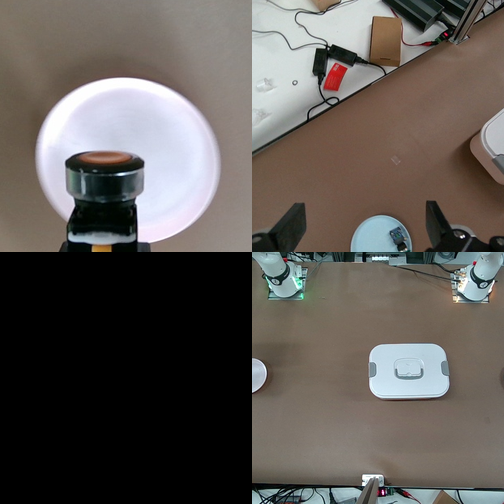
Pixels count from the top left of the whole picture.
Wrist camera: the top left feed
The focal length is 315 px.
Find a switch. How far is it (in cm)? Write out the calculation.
Pixel: (104, 195)
Edge pixels: (67, 231), (137, 231)
Apparent size = 137 - 67 = 70 px
True size ≈ 2.9 cm
Distance from the camera = focal length * true size / apparent size = 315 * 2.9 / 70 = 13.1 cm
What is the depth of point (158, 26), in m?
0.29
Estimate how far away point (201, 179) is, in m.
0.32
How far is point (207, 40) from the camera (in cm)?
28.5
